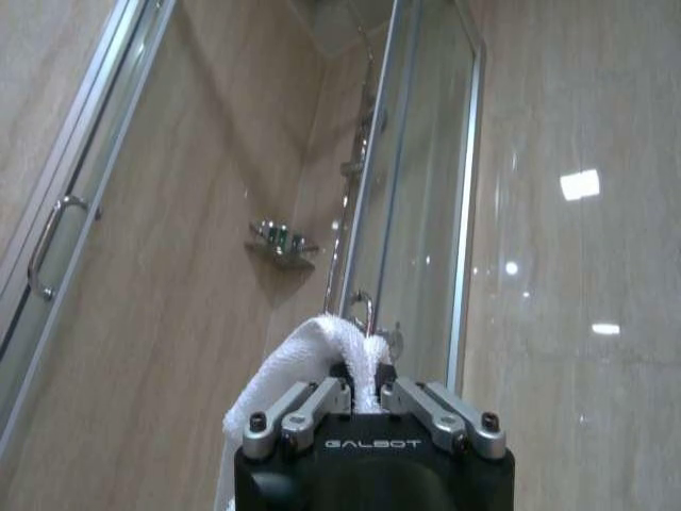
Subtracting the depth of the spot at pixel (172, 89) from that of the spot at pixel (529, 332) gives -38.2 centimeters.
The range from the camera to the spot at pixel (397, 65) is 83.9 centimeters.
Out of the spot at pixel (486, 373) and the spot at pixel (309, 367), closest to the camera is the spot at pixel (309, 367).
